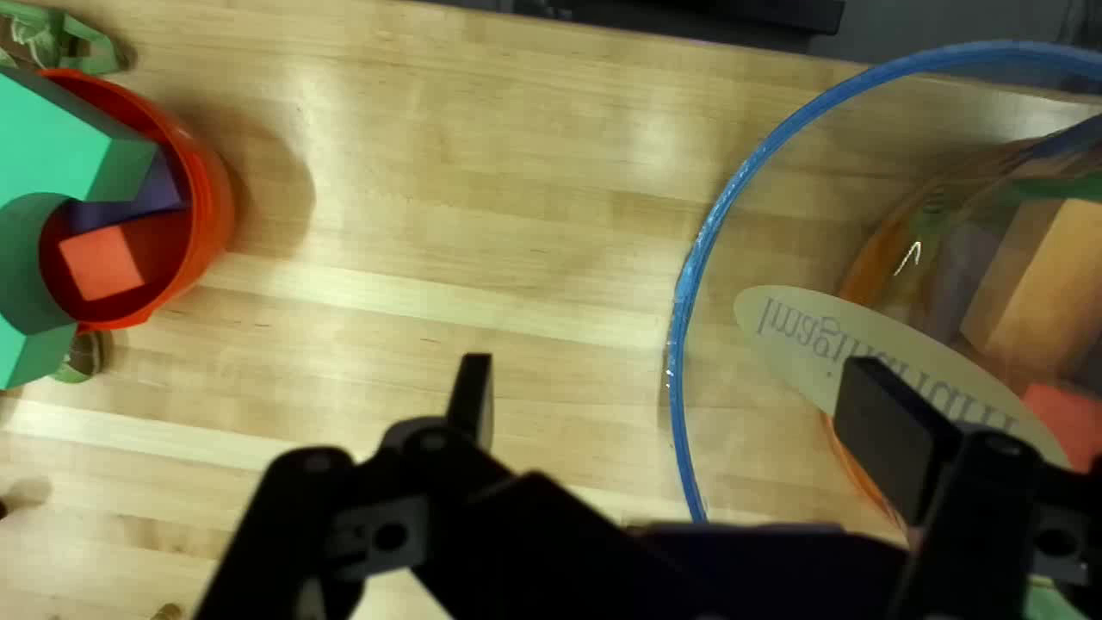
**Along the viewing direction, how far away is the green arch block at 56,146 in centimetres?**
~30.9 centimetres.

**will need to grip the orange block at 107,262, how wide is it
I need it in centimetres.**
~3.6 centimetres.

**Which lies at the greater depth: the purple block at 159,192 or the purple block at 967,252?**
The purple block at 159,192.

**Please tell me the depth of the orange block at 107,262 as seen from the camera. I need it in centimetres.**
~35.8 centimetres.

